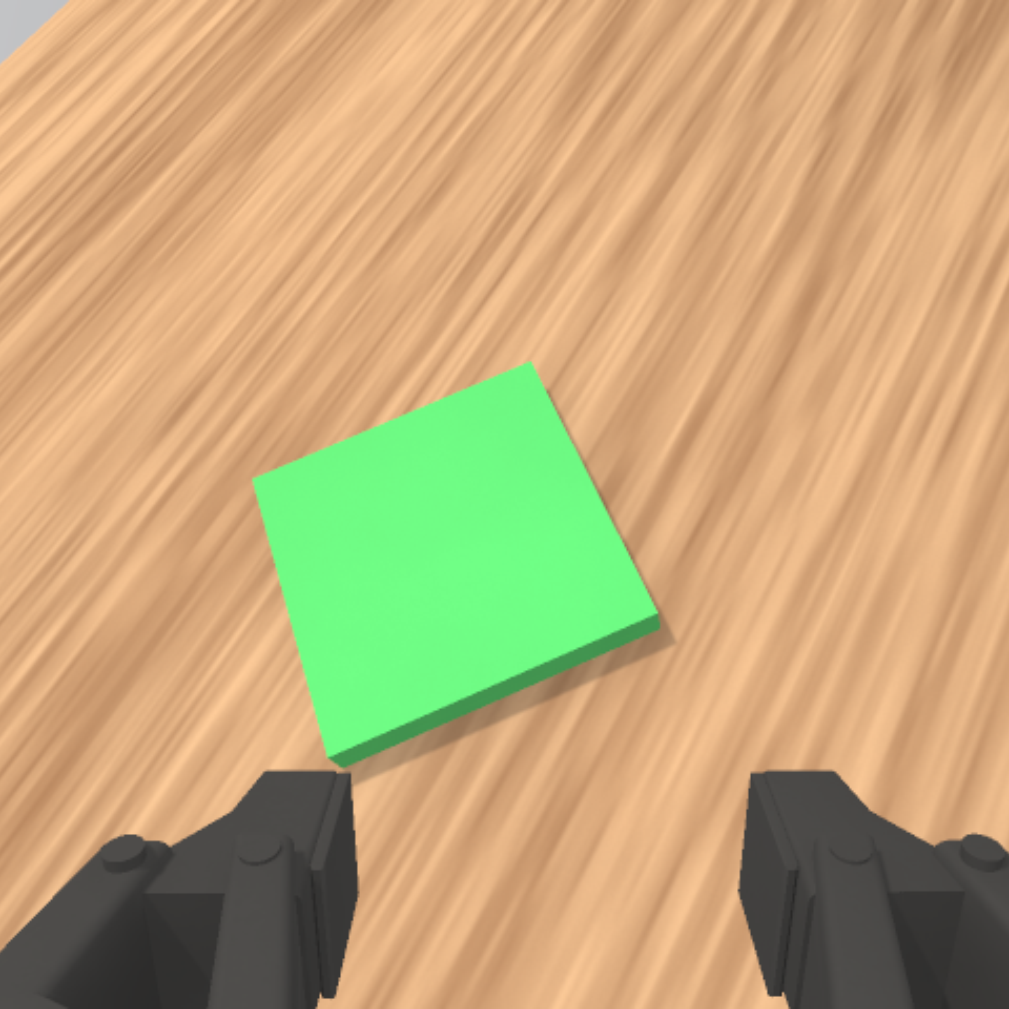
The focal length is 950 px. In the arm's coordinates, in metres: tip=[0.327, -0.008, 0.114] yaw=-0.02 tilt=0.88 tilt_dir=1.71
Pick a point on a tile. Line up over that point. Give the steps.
Tile: at (446, 564)
Where the gripper would land if lowered straight down: (594, 885)
Offset right in the image ≈ -0.028 m
Offset up in the image ≈ 0.063 m
Image right, in the arm's axes = (cos(yaw), sin(yaw)) = (cos(-0.02), sin(-0.02)) = (1.000, -0.020)
Image up, in the arm's axes = (-sin(yaw), cos(yaw)) = (0.020, 1.000)
Move = offset right · image right + offset up · image up = -0.028 · (1.000, -0.020) + 0.063 · (0.020, 1.000) = (-0.027, 0.064) m
Goal = tip + move = (0.327, -0.008) + (-0.027, 0.064) = (0.300, 0.056) m
Distance to move = √((-0.027)² + 0.064²) = 0.069 m
Lined up already (within 0.02 m)? 0.069 ≥ 0.02, so no
